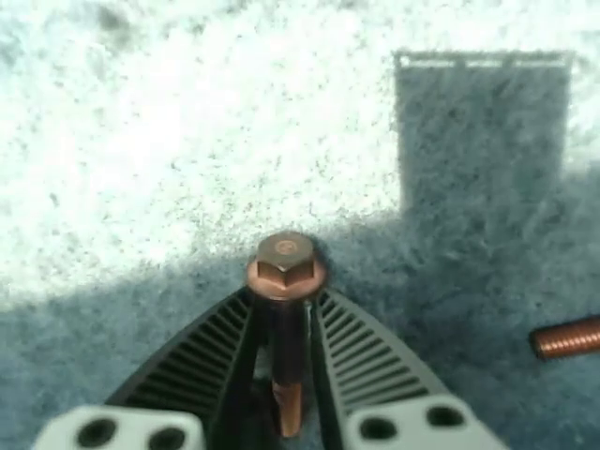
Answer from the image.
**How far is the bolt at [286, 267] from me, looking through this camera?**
10cm

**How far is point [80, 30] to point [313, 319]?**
8cm

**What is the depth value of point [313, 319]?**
11cm

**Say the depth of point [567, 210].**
10cm

